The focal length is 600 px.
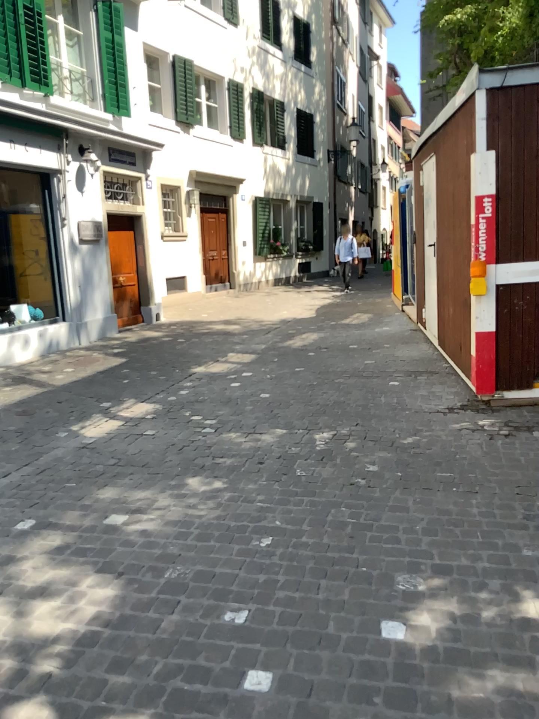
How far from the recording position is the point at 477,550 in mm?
2580

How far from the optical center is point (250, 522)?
300cm

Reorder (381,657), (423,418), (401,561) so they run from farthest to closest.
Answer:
(423,418) → (401,561) → (381,657)

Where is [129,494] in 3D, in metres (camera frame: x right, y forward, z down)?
(-0.81, 3.44, 0.79)

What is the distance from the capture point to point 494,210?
4.36 meters

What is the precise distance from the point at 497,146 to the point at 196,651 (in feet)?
12.7

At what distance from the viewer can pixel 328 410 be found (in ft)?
15.9

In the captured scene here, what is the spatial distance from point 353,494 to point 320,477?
31cm

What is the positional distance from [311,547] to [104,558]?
0.95 metres

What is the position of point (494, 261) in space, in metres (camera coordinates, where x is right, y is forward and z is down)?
(1.66, 4.45, -0.72)

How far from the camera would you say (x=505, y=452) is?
12.0 ft

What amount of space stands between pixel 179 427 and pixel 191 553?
198 centimetres

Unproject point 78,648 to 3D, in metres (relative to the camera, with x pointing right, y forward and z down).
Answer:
(-0.69, 2.14, 1.04)

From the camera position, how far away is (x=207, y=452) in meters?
4.06

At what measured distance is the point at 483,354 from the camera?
4.62m

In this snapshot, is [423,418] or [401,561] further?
[423,418]

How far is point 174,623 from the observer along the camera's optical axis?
2.24 m

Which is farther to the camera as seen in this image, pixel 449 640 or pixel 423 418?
pixel 423 418

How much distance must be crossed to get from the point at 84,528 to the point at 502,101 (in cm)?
393

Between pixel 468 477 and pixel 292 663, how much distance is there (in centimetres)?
173

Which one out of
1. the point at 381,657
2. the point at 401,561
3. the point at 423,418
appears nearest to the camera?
the point at 381,657

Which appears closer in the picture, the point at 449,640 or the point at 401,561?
the point at 449,640

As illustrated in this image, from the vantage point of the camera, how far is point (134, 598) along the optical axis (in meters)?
2.41
